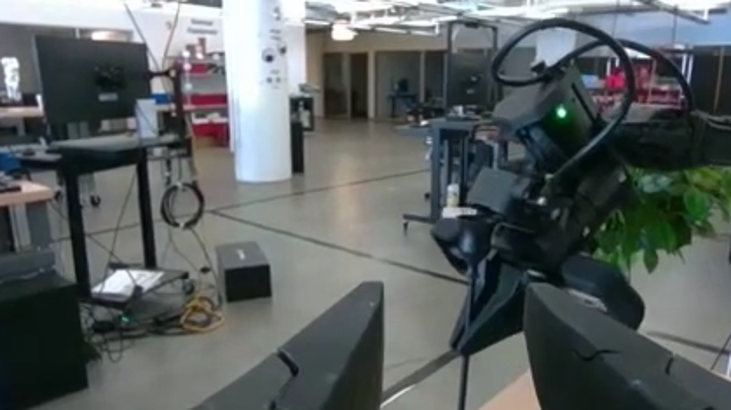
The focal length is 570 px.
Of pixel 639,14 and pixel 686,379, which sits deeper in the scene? pixel 639,14
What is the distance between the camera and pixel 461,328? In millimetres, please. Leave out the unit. 413
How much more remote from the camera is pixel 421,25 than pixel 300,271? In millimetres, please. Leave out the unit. 1691
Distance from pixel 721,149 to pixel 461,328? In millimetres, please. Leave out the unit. 294
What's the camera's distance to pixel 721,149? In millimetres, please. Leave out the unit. 483
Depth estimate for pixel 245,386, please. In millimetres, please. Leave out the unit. 68
